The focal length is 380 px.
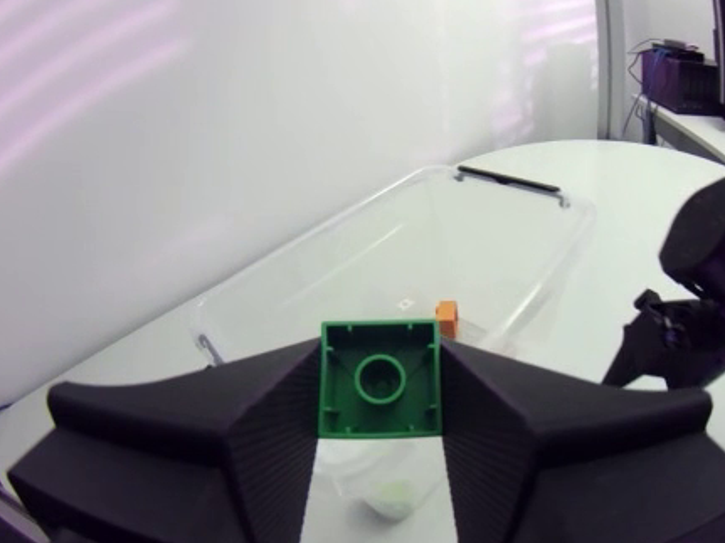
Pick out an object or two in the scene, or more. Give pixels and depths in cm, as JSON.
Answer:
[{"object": "dark green brick", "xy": [382, 375], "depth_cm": 10.3}]

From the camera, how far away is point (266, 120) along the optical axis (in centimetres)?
56.0

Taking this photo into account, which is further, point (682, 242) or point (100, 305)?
point (100, 305)

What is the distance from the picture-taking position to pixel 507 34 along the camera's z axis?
30.20 inches

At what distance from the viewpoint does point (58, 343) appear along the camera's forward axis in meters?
0.482

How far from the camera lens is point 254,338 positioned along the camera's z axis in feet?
0.966

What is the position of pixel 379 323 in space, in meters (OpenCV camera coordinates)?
(0.004, 0.014, 0.101)

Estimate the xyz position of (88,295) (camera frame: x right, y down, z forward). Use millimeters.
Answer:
(-437, 45, 494)

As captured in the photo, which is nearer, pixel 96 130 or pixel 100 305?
pixel 96 130

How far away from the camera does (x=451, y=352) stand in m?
0.087

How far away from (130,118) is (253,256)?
1.027 feet

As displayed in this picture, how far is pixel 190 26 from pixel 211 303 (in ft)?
1.410

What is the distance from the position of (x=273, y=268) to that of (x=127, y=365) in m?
0.375

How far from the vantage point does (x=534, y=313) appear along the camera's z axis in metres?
0.204

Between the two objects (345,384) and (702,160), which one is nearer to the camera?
(345,384)

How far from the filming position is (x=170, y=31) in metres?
0.413

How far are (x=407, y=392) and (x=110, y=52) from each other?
56.4 cm

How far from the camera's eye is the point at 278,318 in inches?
12.03
